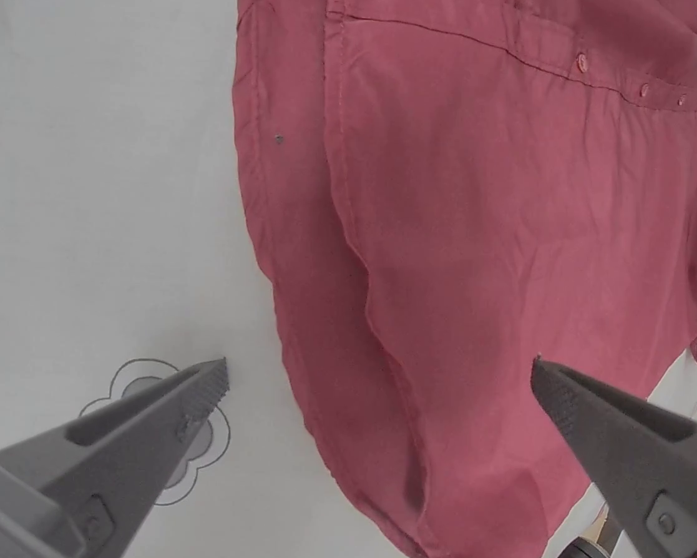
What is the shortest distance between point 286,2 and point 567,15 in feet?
0.537

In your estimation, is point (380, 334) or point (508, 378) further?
point (508, 378)

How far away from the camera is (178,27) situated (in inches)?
3.12

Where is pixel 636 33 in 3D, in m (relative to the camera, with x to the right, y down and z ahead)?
(0.200, -0.158, 0.128)

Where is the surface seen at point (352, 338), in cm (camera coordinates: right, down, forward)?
(0.1, 2.0, 10.8)

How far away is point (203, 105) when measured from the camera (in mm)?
86

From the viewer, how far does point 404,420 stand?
0.120 meters

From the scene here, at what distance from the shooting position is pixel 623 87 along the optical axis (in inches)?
6.24

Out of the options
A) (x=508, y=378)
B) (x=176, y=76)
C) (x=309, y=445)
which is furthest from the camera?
(x=508, y=378)

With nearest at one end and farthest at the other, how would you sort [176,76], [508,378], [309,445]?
[176,76], [309,445], [508,378]

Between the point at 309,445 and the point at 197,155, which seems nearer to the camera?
the point at 197,155

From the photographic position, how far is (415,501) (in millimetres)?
128

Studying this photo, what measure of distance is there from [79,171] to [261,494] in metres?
0.118

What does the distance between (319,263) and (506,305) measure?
8.4 cm

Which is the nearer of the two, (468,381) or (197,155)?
(197,155)

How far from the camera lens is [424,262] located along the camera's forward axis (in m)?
0.116

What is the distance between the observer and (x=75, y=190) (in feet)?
0.253

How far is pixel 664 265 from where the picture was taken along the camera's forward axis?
7.33 inches

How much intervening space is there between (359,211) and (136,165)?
0.231 ft

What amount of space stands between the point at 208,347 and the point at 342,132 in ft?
0.258

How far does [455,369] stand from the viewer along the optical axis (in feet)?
0.411

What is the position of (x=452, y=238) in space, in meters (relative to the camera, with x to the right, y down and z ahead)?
(0.039, -0.015, 0.119)

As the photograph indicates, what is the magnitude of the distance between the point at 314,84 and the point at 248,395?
0.331ft
